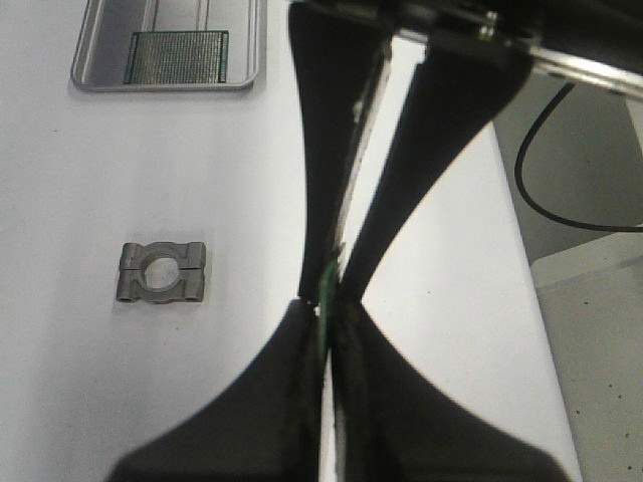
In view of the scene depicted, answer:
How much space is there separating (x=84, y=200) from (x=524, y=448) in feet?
1.155

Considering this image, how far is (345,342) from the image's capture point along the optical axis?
0.327ft

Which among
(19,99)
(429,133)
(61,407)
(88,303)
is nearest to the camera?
(429,133)

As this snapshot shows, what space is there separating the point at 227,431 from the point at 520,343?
28.5 centimetres

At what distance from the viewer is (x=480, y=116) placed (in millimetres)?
105

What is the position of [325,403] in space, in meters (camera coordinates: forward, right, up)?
(0.118, 0.001, -0.044)

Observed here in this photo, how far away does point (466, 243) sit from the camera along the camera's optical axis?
341mm

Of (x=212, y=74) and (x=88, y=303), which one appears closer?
(x=88, y=303)

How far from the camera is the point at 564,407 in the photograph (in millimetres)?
296

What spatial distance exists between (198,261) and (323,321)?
0.706ft

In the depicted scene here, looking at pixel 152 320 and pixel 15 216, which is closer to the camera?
pixel 152 320

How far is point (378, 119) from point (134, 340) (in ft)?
0.776

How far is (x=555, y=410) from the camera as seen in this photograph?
0.294 metres

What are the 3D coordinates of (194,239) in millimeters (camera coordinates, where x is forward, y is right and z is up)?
(340, -88, -14)

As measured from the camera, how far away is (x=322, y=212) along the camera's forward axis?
125 mm

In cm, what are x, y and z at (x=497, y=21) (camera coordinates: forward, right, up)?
(9.6, 3.4, 3.8)

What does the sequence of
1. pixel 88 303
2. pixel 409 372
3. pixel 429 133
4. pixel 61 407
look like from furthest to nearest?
1. pixel 88 303
2. pixel 61 407
3. pixel 429 133
4. pixel 409 372

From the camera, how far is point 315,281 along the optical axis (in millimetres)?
132

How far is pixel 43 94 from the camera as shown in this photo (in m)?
0.393

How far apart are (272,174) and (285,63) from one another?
0.107m

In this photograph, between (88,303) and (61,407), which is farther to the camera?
(88,303)

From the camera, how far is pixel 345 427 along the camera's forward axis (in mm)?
90

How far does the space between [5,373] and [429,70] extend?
0.316 m
